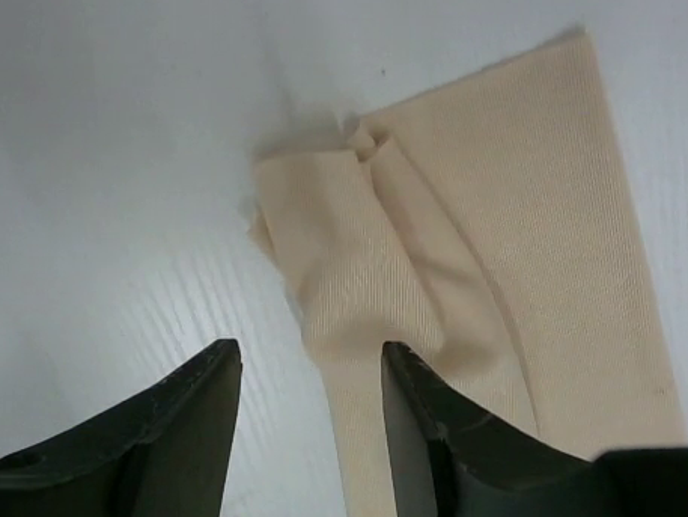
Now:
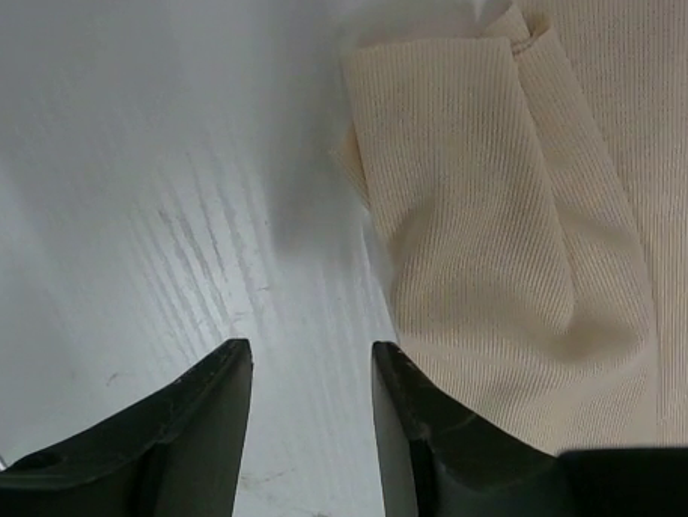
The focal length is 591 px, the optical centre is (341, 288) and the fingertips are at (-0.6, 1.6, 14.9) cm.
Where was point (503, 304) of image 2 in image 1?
[388, 334]
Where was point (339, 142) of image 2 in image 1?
[253, 227]
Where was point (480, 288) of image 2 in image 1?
[370, 323]
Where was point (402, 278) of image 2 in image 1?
[310, 318]
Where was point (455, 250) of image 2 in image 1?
[345, 297]
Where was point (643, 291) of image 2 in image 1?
[496, 318]
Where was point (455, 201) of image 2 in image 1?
[340, 261]
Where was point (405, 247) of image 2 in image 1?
[309, 296]
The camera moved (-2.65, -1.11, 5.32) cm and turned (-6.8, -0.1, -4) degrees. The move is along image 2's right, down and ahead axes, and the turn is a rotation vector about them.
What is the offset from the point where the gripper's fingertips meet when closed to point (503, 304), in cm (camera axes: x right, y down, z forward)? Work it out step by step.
Same point in image 1: (388, 334)
Lens distortion: small
Without the rotation = (388, 334) rotated by (6.8, 0.1, 4) degrees = (388, 267)
Shift in x = 388 − 503 = -115 px
Pixels from centre = 388 − 341 = 47 px
Depth = (focal length × move right − pixels from centre × move ahead) / shift = (591 × (-2.65) − 47 × 5.32) / (-115) = (-1566.15 − 250.04) / (-115) = -1816.19 / (-115) = 15.8 cm
Right of the camera = (x − centre x) × depth / focal length = (503 − 341) × 15.8 / 591 = 4.3 cm
Down from the camera = (y − centre y) × depth / focal length = (304 − 288) × 15.8 / 591 = 0.4 cm
From the fingertips = (right, down, depth) − fingertips = (4.3, 0.4, 15.8) − (-0.6, 1.6, 14.9) = (4.9, -1.2, 0.9) cm
If I closed now, would that point be between the fingertips? maybe
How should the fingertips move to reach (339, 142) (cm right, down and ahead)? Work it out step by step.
Same point in image 1: (253, 227)
Lens distortion: small
Without the rotation = (253, 227) rotated by (6.8, 0.1, 4) degrees = (259, 149)
Shift in x = 259 − 339 = -80 px
Pixels from centre = 259 − 341 = -82 px
Depth = (focal length × move right − pixels from centre × move ahead) / shift = (591 × (-2.65) − (-82) × 5.32) / (-80) = (-1566.15 − (-436.24)) / (-80) = -1129.91 / (-80) = 14.1 cm
Right of the camera = (x − centre x) × depth / focal length = (339 − 341) × 14.1 / 591 = 0.0 cm
Down from the camera = (y − centre y) × depth / focal length = (142 − 288) × 14.1 / 591 = -3.5 cm
From the fingertips = (right, down, depth) − fingertips = (0.0, -3.5, 14.1) − (-0.6, 1.6, 14.9) = (0.6, -5.1, -0.8) cm
If I closed now, would that point be between the fingertips? no
